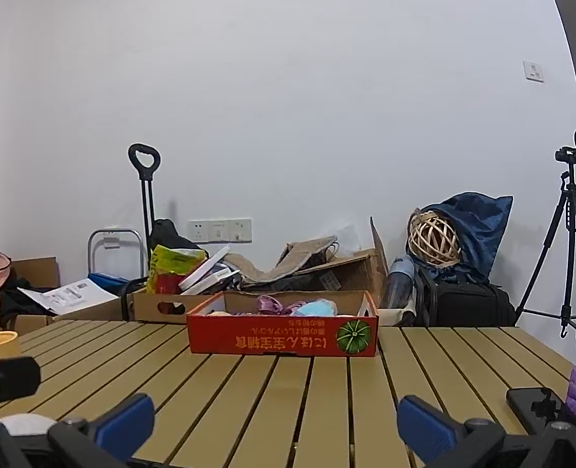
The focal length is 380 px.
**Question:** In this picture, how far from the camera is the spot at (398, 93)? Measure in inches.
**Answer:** Roughly 51.6 inches.

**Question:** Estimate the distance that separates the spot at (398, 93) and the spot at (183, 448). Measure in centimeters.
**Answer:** Looks like 133.7 centimeters.

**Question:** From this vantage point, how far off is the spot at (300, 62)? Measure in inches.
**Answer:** 53.9 inches, roughly.

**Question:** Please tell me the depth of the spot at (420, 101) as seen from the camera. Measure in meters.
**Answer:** Estimated at 1.298 meters.

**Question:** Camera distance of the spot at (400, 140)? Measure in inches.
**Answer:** Depth: 51.7 inches.

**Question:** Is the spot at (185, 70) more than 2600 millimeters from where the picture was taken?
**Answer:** nope

